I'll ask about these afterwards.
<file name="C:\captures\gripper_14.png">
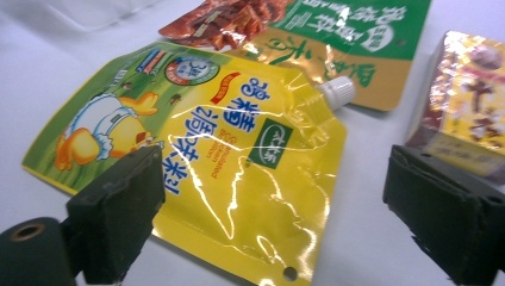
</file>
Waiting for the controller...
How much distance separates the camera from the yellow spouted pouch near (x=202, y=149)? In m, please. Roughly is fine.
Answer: 0.16 m
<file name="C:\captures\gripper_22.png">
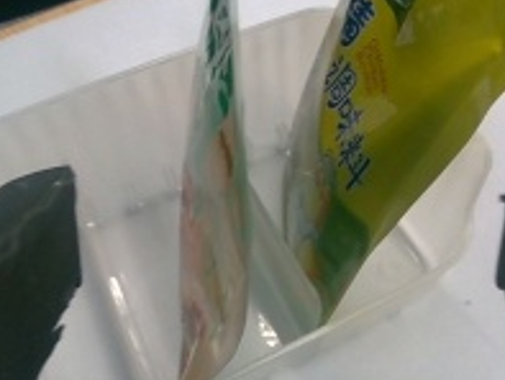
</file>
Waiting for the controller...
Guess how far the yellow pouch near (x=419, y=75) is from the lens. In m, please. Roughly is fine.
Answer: 0.16 m
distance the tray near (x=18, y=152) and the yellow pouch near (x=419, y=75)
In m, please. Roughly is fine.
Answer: 0.20 m
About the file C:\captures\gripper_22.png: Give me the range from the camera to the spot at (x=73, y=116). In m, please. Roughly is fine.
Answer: 0.27 m
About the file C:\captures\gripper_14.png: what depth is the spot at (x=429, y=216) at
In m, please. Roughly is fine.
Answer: 0.07 m
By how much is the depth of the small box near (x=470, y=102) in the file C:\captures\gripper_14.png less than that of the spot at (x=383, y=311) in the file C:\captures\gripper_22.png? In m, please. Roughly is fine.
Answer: 0.10 m
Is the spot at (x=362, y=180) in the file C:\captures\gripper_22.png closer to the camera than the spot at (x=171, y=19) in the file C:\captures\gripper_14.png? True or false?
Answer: true
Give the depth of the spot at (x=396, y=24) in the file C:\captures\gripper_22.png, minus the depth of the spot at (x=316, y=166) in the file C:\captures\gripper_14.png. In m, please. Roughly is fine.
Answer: 0.03 m
